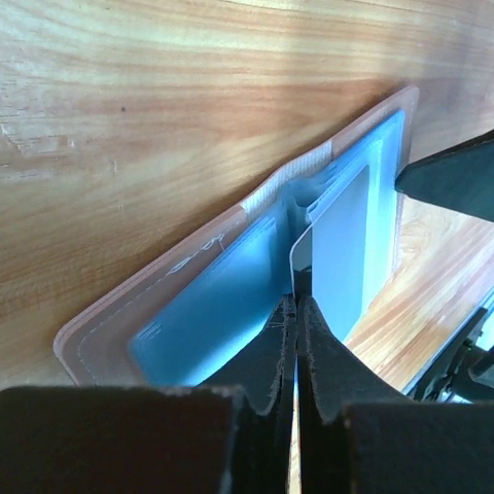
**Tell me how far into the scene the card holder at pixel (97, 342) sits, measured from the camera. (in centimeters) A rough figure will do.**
about 10 cm

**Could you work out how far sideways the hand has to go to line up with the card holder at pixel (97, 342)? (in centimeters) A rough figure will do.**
left: 5 cm

